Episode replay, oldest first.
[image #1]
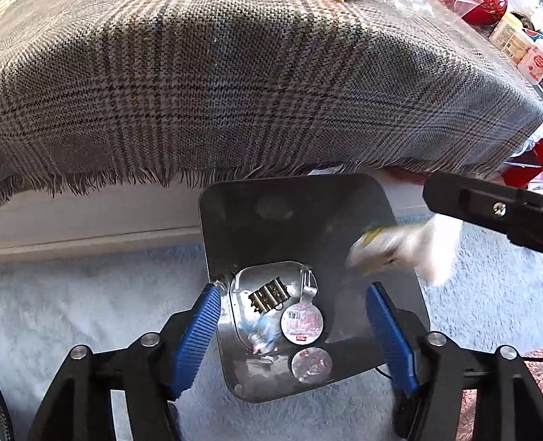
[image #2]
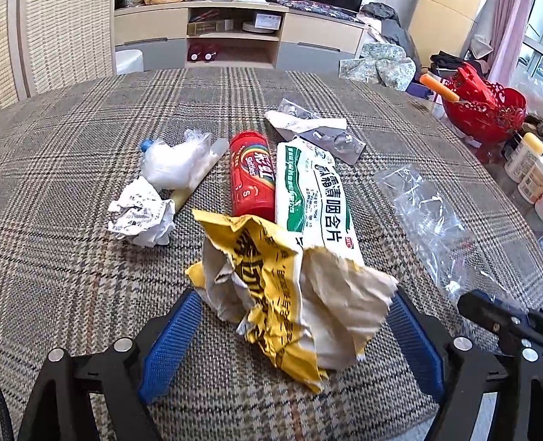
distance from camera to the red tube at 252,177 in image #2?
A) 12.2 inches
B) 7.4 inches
B)
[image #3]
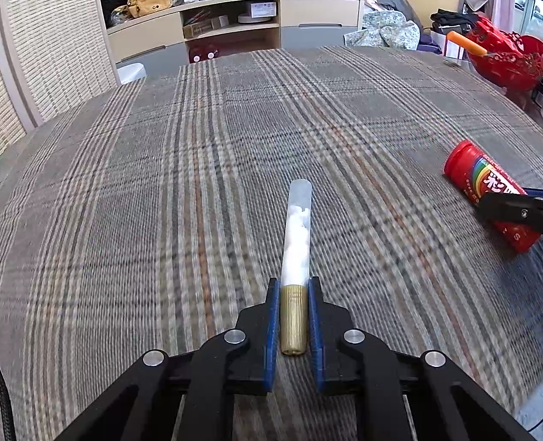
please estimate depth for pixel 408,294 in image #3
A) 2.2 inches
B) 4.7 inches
B)
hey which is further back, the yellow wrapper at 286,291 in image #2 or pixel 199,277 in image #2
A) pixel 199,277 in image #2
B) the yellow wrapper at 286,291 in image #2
A)
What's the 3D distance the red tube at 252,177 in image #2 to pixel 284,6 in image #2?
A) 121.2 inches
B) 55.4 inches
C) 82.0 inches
B)
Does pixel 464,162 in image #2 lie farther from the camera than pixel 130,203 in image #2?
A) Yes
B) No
A)
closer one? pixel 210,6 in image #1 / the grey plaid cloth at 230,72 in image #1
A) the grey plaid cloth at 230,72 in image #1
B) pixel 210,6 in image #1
B)
